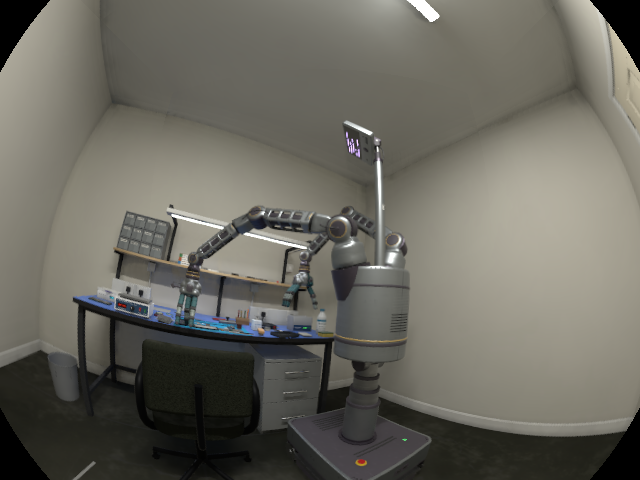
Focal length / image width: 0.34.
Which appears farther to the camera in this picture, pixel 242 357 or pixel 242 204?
pixel 242 204

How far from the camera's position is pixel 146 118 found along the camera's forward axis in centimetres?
147.1

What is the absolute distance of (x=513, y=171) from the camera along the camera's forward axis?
1.20 metres

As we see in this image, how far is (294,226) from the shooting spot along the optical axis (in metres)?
1.09

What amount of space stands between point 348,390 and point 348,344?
1690 millimetres

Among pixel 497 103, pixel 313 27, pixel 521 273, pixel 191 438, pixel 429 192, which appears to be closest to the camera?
pixel 191 438

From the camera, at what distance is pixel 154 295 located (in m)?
1.36

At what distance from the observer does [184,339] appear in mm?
1418

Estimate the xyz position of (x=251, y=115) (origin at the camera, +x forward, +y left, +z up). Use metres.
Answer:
(1.746, 0.644, 1.170)

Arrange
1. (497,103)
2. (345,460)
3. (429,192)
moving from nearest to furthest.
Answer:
(345,460)
(497,103)
(429,192)

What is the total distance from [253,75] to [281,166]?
1053 millimetres

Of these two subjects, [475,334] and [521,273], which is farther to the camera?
[475,334]

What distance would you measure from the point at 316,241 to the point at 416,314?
3.795ft

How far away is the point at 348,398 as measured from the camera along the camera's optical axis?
0.88 m

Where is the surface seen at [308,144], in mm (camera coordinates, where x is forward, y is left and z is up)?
(2141, 121, 1006)

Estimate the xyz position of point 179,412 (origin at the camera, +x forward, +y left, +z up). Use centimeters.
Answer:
(43.2, 44.6, -54.8)

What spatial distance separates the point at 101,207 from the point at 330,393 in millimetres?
2834

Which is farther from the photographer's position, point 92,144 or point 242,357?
point 92,144

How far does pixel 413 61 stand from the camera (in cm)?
105.8

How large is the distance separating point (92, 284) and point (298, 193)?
7.269ft

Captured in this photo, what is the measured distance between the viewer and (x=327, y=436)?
30.75 inches

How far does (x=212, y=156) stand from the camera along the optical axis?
1834 mm

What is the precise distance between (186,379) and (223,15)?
6.280 ft
